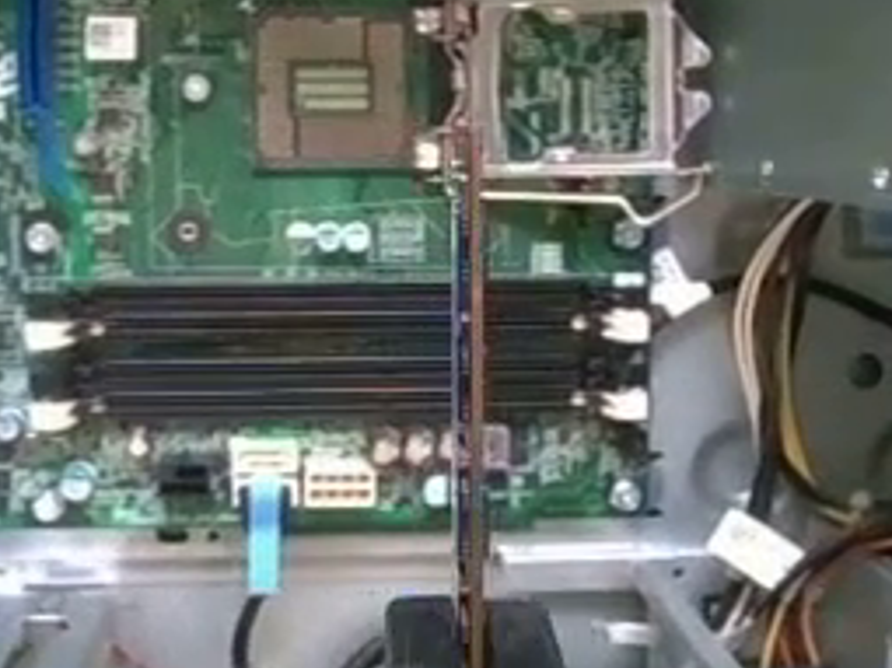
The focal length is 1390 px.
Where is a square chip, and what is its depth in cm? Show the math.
Position in the image: (334, 68)
Endpoints: (335, 15), (335, 166)
Size in pixels = 166 - 15 = 151 px
Actual size: about 3.9 cm
Depth = focal length * actual size / size in pixels = 1390 * 3.9 / 151 = 35.9 cm
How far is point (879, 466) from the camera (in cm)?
39.3
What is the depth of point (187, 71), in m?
0.36
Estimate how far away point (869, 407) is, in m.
0.39
